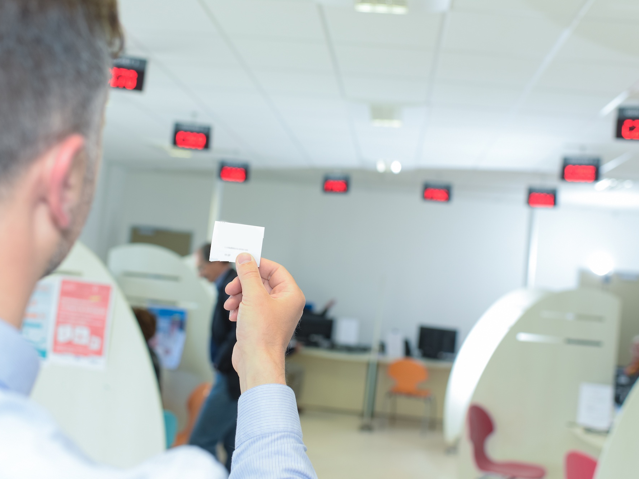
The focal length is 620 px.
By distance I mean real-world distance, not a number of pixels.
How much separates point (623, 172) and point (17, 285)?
7.74 meters

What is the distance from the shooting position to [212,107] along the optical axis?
601 centimetres

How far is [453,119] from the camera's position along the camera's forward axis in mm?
5655

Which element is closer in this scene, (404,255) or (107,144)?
(107,144)

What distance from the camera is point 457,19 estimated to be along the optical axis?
3.44 meters

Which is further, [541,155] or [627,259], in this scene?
[627,259]

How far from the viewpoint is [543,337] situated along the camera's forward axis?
4.24 m

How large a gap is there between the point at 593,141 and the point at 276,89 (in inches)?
124

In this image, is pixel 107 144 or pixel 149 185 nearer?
pixel 107 144

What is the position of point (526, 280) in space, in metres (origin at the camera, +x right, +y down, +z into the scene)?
(3.38, 0.68, 10.05)

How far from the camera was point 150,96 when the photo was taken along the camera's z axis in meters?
5.80

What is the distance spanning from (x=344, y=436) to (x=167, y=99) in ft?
13.0

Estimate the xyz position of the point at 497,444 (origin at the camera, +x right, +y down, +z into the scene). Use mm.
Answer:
(1243, 1433, 4300)

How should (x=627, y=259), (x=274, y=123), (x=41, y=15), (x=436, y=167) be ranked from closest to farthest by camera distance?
(x=41, y=15), (x=274, y=123), (x=436, y=167), (x=627, y=259)

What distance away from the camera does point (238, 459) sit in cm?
58

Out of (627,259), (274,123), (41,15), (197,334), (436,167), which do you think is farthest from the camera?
(627,259)

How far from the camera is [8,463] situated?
41 centimetres

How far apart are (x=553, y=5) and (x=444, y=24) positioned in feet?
1.96

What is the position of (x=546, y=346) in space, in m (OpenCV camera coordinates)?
(1.56, 0.74, 4.23)

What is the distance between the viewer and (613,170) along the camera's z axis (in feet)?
23.4

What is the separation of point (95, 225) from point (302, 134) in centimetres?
475

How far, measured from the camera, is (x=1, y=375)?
1.51 feet

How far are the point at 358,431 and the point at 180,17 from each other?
4956mm
